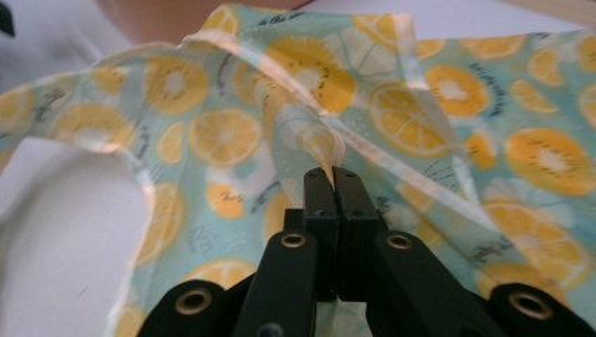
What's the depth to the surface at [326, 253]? The distance from the camera to the surface at [326, 253] is 77 millimetres.
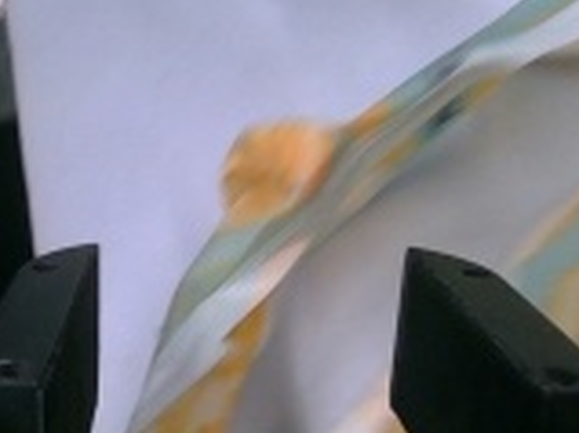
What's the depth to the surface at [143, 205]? The distance from the camera to the surface at [143, 205] is 168 millimetres.
